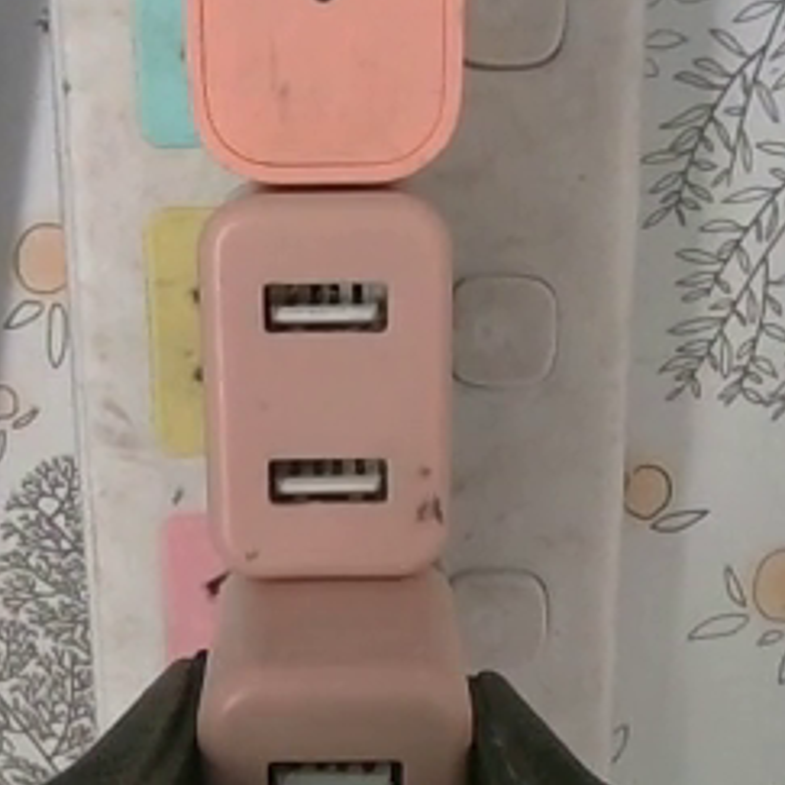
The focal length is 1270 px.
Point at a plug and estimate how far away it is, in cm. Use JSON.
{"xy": [324, 285], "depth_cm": 11.0}
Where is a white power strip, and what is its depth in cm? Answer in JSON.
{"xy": [531, 188], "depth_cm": 16.9}
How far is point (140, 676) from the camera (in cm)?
18.8
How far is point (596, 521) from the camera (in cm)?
18.1
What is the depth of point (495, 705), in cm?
12.7
